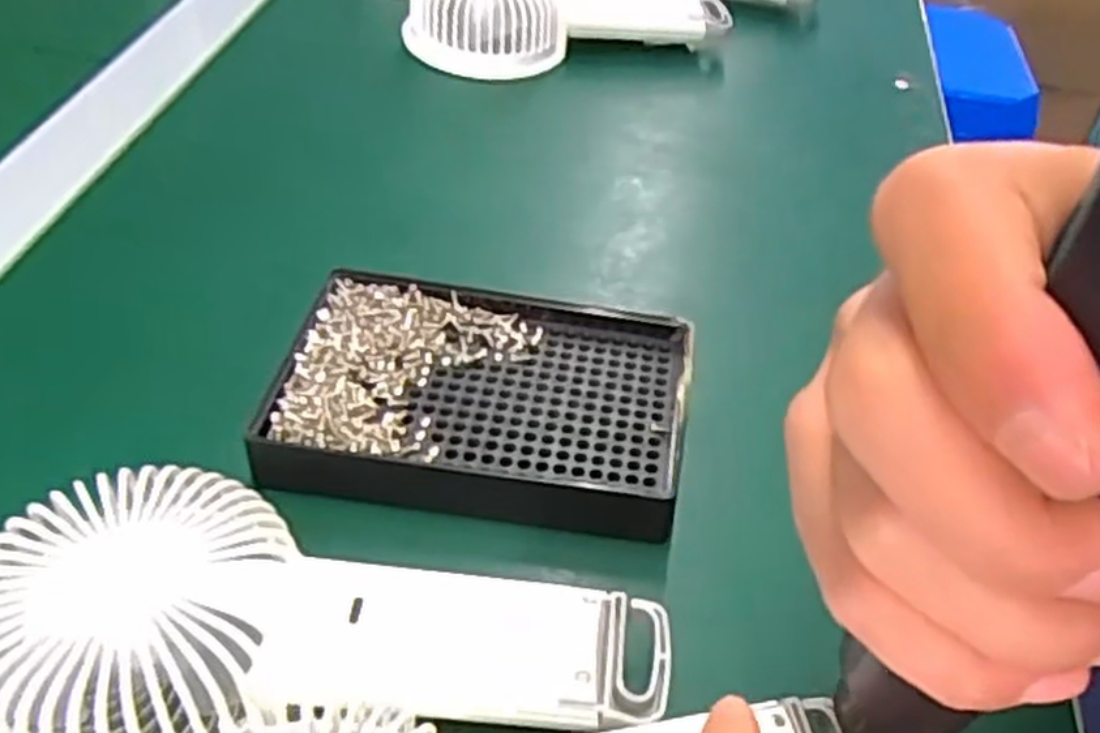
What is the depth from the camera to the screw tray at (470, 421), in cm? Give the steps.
Edge pixels: (275, 376), (684, 436)
Actual size parallel to the image plane ≈ 14.5 cm
Size in pixels = √((684 − 275)² + (436 − 376)²) = 413 px
Focal length ≈ 960 px
Distance = focal length × actual size ÷ size in pixels = 960 × 14.5 ÷ 413 = 33.7 cm
